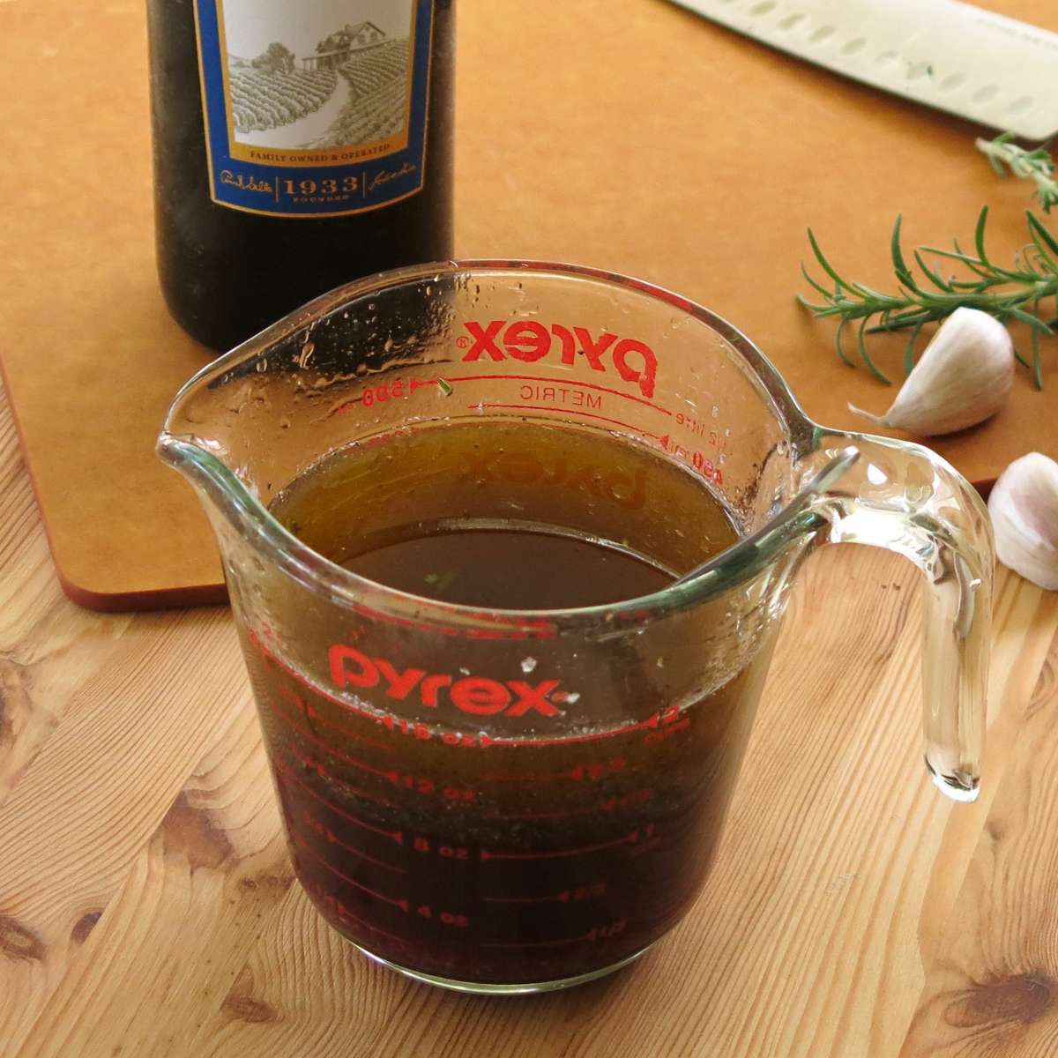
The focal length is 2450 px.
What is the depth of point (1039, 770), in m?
0.62
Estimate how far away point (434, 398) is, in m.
0.57
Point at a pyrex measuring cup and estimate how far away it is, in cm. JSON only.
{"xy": [540, 705], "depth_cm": 48.0}
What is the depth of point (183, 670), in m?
0.64
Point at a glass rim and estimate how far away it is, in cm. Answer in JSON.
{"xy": [458, 613], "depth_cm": 46.0}
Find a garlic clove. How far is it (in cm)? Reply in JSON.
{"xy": [954, 377], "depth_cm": 71.6}
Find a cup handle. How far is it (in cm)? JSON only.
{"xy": [953, 580], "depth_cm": 49.8}
